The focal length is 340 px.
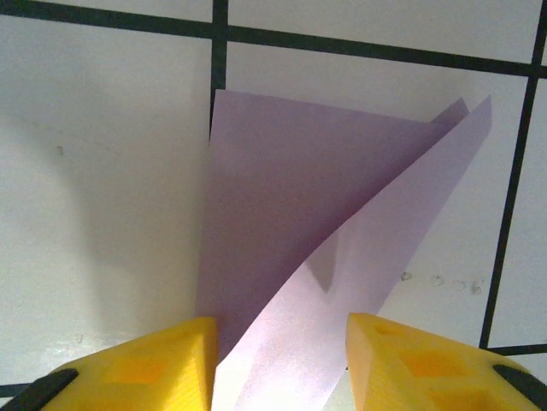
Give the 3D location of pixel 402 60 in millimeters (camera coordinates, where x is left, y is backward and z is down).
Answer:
(-38, -98, -44)

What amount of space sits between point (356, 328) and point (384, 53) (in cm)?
7.6

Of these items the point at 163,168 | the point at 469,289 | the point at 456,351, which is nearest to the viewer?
the point at 456,351

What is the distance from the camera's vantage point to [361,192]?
103 mm

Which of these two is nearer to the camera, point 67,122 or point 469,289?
point 67,122

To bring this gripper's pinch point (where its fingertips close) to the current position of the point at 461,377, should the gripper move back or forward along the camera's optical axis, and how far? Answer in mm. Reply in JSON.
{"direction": "back", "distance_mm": 33}

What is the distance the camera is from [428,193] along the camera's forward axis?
0.108 meters

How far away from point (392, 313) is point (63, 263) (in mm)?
103

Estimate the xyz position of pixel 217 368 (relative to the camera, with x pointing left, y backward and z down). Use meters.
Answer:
(0.017, -0.103, 0.049)

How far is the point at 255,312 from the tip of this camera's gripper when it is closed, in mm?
13

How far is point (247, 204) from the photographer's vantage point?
97 mm

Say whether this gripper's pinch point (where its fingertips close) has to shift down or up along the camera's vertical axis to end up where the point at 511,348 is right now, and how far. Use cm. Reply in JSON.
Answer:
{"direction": "down", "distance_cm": 1.9}

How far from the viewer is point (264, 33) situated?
90 mm

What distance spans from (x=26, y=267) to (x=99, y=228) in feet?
0.071

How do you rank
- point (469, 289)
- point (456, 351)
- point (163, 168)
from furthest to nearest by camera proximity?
point (469, 289) → point (163, 168) → point (456, 351)

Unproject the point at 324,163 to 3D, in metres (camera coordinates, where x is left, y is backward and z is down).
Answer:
(-0.015, -0.100, -0.014)

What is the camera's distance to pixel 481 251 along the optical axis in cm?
11.7

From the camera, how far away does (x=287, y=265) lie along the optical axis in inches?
4.04

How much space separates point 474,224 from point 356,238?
0.044 metres

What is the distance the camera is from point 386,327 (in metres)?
0.080

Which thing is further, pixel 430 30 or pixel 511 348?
pixel 511 348

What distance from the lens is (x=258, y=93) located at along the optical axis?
0.092 meters

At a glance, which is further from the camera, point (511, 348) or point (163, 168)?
point (511, 348)

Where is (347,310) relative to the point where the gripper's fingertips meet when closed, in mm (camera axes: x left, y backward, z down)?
(-22, -16, -2)

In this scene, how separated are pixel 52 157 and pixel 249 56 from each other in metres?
0.058

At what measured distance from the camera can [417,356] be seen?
70mm

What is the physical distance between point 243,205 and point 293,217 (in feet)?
0.051
